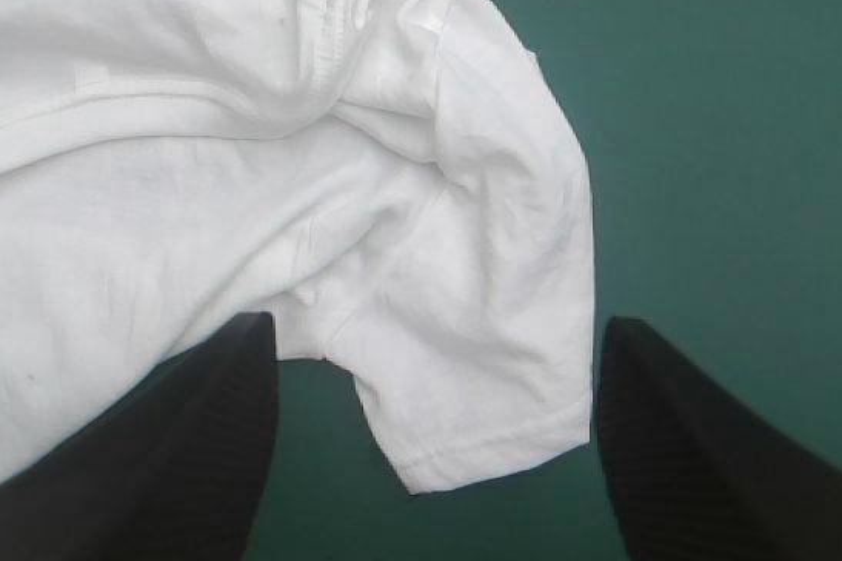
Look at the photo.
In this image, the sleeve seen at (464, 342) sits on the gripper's right.
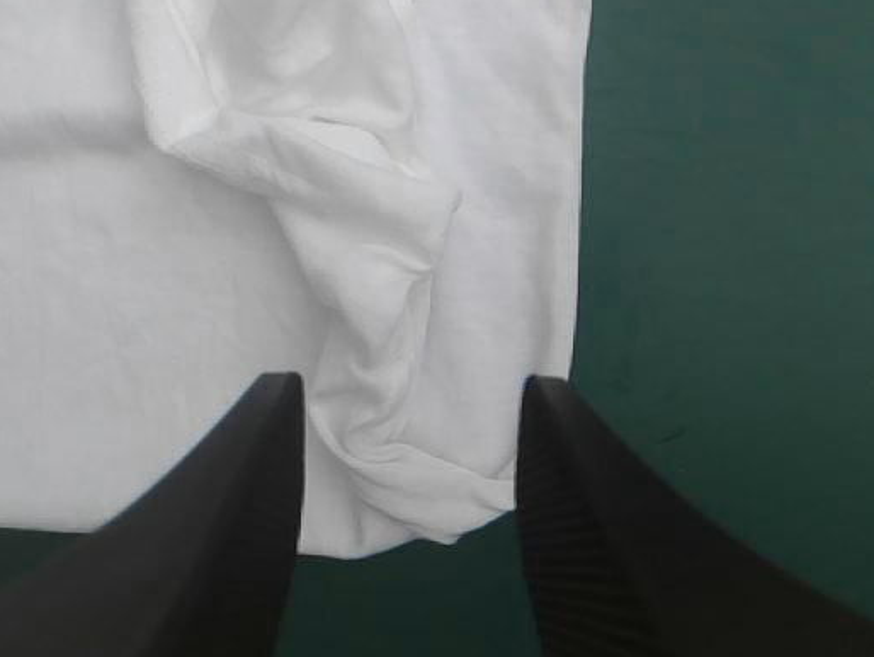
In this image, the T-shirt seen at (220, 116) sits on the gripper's left.
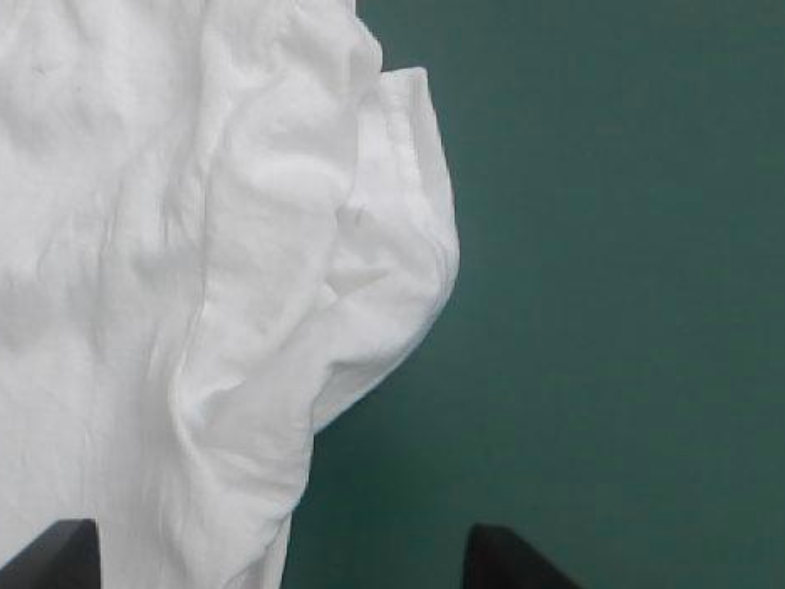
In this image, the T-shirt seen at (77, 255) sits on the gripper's left.
